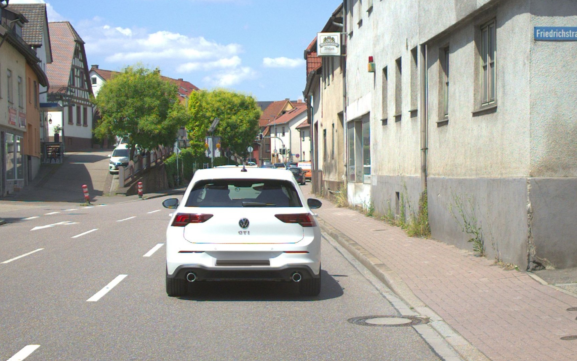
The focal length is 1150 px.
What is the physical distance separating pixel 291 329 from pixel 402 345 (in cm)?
125

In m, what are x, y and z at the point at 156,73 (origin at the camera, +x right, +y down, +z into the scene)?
(-7.66, -6.21, 66.93)

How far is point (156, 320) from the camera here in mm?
11178

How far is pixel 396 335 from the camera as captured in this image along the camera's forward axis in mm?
10261

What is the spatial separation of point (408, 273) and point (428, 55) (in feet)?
24.3

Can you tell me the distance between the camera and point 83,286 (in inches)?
555

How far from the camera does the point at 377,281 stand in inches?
595

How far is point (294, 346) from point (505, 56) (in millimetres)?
6864

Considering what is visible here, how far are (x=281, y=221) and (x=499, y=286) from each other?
2.70 meters

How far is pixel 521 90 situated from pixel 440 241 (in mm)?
5722

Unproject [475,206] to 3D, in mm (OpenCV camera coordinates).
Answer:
(2707, 375, 16712)

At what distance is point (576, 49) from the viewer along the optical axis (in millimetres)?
13247

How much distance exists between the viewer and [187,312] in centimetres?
1176

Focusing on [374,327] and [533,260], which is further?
[533,260]

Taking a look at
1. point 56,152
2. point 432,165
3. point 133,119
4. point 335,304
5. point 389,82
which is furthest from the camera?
point 56,152

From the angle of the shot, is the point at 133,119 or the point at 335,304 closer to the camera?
the point at 335,304

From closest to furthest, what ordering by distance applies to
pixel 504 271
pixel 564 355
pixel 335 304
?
pixel 564 355 < pixel 335 304 < pixel 504 271

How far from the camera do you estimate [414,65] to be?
23.4m

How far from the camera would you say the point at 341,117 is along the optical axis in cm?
4152

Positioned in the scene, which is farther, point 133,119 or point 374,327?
point 133,119

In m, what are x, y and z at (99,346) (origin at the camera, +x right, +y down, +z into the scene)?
(-1.56, 1.36, 9.54)

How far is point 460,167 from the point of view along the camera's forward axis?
58.1 ft

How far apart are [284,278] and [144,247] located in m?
8.69
